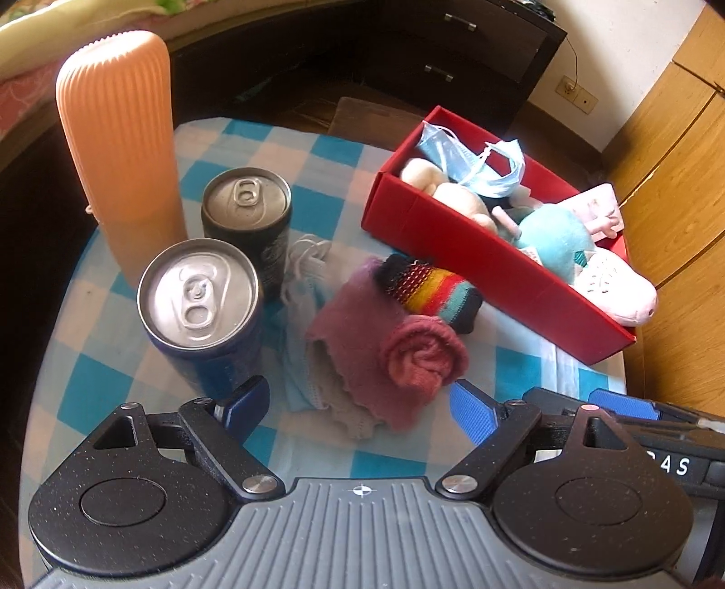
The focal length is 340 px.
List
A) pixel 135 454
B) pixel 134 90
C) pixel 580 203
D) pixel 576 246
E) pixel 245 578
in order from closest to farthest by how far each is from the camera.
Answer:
pixel 245 578
pixel 135 454
pixel 134 90
pixel 576 246
pixel 580 203

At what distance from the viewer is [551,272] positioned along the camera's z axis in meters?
0.271

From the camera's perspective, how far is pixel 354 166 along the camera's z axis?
35.6 cm

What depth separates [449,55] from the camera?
0.766 meters

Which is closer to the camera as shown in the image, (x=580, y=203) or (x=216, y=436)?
(x=216, y=436)

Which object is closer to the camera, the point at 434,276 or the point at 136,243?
the point at 136,243

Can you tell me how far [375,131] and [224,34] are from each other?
32.1cm

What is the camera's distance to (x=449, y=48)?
746mm

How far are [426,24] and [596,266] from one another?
2.938 feet

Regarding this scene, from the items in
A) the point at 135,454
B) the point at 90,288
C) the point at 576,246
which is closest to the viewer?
the point at 135,454

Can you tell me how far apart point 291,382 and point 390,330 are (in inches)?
3.19

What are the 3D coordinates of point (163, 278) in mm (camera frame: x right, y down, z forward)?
(-86, -13, 129)

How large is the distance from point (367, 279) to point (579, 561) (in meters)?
0.239

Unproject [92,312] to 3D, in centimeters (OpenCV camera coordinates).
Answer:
(-21.8, 0.3, 21.1)

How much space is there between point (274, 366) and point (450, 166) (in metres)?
0.237

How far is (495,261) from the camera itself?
0.264 m

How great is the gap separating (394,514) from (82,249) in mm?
331

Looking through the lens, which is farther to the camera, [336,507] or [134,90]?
[134,90]

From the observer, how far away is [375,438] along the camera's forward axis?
9.10 inches

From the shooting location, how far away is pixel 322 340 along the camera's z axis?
211mm

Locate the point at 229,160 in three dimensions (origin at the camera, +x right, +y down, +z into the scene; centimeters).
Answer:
(-14.0, -15.7, 31.6)

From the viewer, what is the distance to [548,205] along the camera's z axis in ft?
0.911

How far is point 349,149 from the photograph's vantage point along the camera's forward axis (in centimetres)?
36.8
